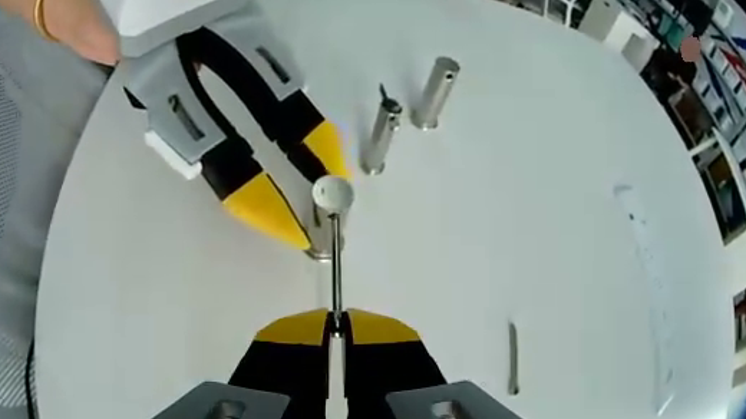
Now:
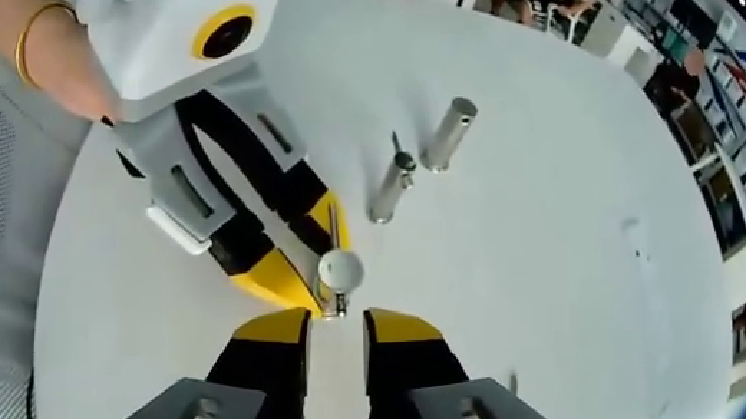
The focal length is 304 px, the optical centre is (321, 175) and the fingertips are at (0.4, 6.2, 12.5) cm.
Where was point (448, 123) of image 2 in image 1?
[434, 81]
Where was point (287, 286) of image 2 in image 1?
[276, 212]
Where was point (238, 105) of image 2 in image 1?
[237, 39]
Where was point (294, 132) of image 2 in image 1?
[293, 65]
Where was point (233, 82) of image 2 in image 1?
[231, 19]
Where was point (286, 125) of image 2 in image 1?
[285, 58]
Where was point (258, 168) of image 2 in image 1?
[255, 98]
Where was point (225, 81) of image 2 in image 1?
[224, 18]
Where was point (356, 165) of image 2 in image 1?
[351, 126]
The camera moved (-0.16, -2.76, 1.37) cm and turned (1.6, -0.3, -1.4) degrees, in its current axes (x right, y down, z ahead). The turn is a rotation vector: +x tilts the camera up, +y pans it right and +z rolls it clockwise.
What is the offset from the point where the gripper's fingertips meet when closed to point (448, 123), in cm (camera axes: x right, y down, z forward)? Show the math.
Same point in image 1: (434, 81)
Lens distortion: too large to triangulate
Depth by eye ≈ 20.1 cm
Right of the camera ≈ 9.1 cm
Down from the camera ≈ -3.7 cm
From the fingertips = (right, down, depth) - fingertips = (9.1, -3.7, 20.1) - (0.4, 6.2, 12.5) = (8.7, -9.9, 7.6) cm
Would closing now pinch that exact spot? no
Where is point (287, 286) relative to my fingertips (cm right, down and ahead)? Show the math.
Same point in image 1: (276, 212)
Lens distortion: too large to triangulate
Depth by eye ≈ 13.3 cm
Right of the camera ≈ -1.5 cm
Down from the camera ≈ 5.1 cm
From the fingertips = (right, down, depth) - fingertips = (-1.5, 5.1, 13.3) - (0.4, 6.2, 12.5) = (-1.9, -1.1, 0.8) cm
Would closing now pinch that exact spot? maybe
